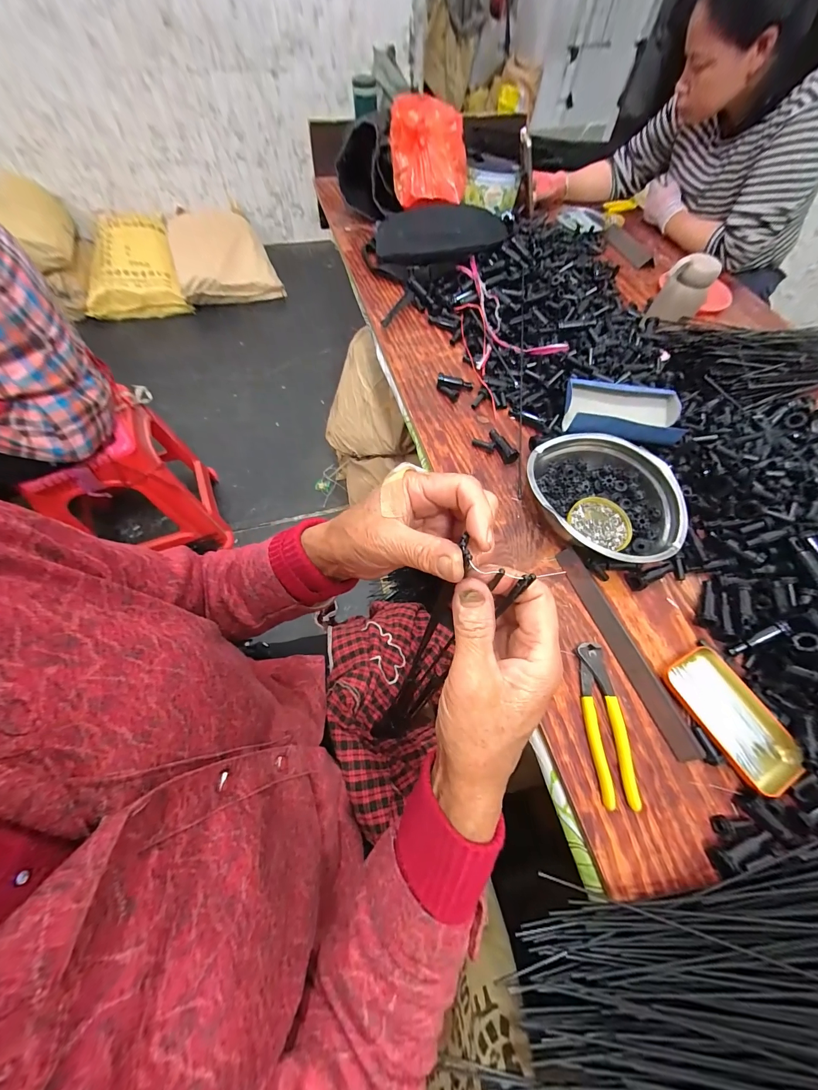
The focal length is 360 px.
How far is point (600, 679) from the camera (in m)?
0.396
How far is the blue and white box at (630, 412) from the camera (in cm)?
55.0
